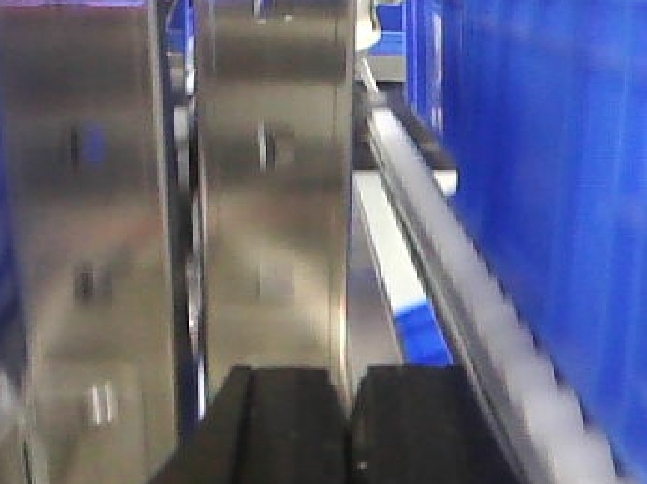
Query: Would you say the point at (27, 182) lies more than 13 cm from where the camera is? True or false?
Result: True
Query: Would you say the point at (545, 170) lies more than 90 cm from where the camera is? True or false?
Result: False
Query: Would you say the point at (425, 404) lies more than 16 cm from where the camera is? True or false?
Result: False
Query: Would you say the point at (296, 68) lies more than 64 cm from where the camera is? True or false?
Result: False
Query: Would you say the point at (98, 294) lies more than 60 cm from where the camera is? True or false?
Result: False
